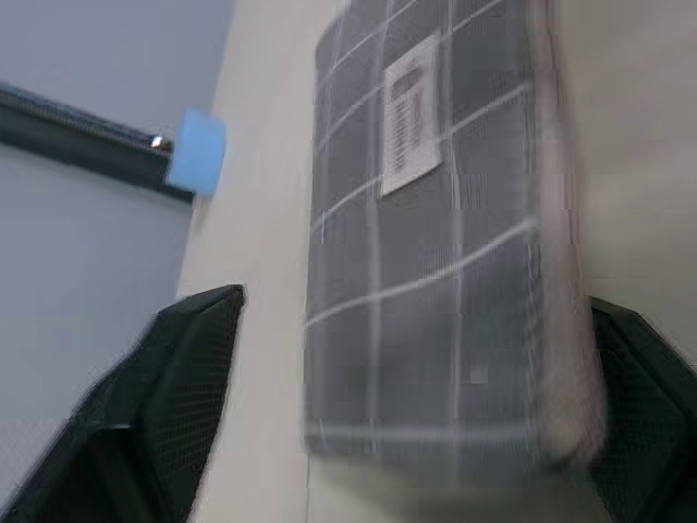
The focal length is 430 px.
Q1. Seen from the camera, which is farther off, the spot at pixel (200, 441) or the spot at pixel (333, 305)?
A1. The spot at pixel (333, 305)

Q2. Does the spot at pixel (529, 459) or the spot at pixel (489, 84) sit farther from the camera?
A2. The spot at pixel (489, 84)

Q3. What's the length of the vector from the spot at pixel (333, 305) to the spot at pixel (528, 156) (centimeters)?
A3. About 8.8 centimeters

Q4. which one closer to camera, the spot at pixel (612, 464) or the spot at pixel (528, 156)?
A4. The spot at pixel (612, 464)

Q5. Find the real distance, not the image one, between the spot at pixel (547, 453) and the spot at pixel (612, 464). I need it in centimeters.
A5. About 1.1 centimeters

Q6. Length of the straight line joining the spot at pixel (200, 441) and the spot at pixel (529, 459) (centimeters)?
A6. About 5.8 centimeters

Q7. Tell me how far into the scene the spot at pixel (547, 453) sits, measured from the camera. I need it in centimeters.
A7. About 7.4 centimeters

